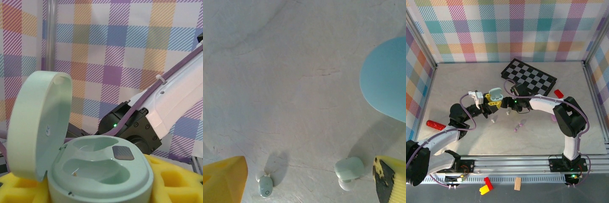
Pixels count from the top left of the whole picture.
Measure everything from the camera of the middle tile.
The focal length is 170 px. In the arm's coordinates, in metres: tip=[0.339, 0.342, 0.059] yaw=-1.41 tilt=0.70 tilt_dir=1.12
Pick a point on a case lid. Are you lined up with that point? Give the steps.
Case lid: at (404, 80)
Spot straight below the gripper: (343, 142)
Offset right in the picture ≈ 0.044 m
Offset up in the picture ≈ 0.046 m
Picture right, in the arm's axes = (cos(yaw), sin(yaw)) = (cos(-1.41), sin(-1.41)) = (0.160, -0.987)
Picture up, in the arm's axes = (-sin(yaw), cos(yaw)) = (0.987, 0.160)
Move = offset right × picture right + offset up × picture up = 0.044 × (0.160, -0.987) + 0.046 × (0.987, 0.160) = (0.052, -0.036) m
New position = tip + move = (0.339, 0.342) + (0.052, -0.036) = (0.391, 0.306) m
Distance to move = √(0.052² + (-0.036)²) = 0.063 m
Lined up (within 0.02 m)? 0.063 ≥ 0.02, so no
